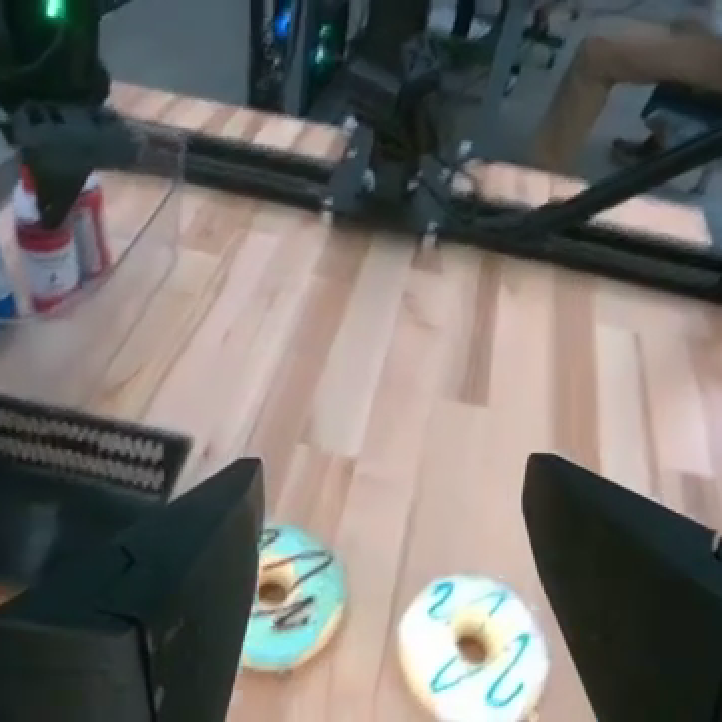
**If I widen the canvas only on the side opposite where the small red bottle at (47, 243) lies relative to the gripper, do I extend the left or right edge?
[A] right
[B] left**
[A] right

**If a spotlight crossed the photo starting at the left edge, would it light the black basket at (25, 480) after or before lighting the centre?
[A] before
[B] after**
[A] before

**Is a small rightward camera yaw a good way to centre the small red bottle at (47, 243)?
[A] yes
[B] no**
[B] no

